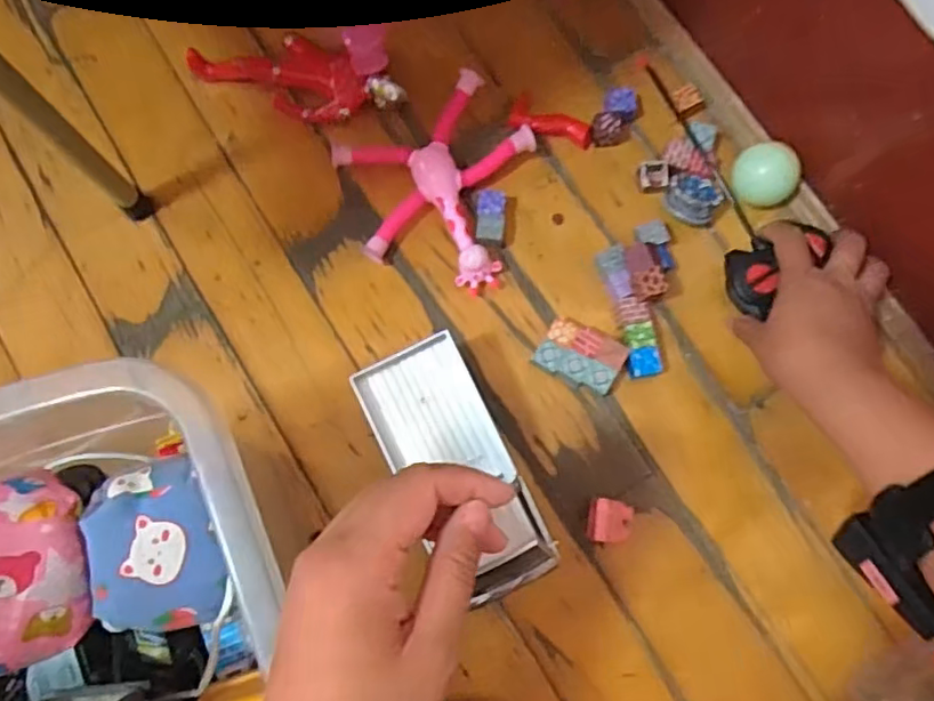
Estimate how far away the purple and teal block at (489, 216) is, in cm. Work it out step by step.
Edges: (491, 189), (489, 241)
True size ≈ 4.2 cm
Size in the image = √((491 - 489)² + (241 - 189)²) = 52 px
Focal length ≈ 690 px
Depth = focal length · true size / size in the image = 690 · 4.2 / 52 = 55.7 cm
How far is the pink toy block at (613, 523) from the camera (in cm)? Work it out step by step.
Edges: (587, 519), (633, 519)
True size ≈ 3.3 cm
Size in the image = 633 - 587 = 46 px
Depth = focal length · true size / size in the image = 690 · 3.3 / 46 = 49.5 cm
